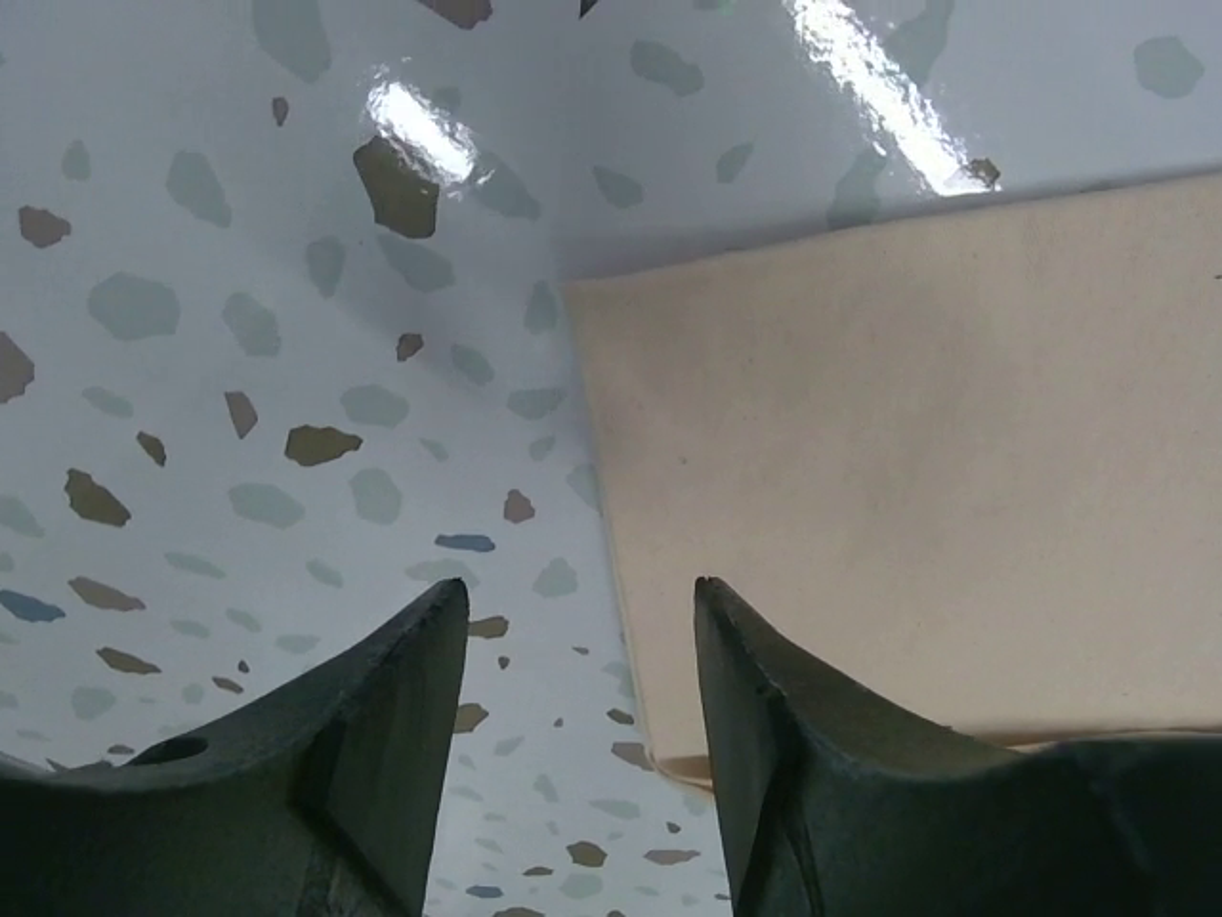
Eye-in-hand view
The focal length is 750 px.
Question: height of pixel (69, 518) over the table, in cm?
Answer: Its height is 0.0 centimeters.

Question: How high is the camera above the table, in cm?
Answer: The camera is at 15.2 centimeters.

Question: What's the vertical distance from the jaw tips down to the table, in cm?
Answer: The tips are 4.6 centimeters up.

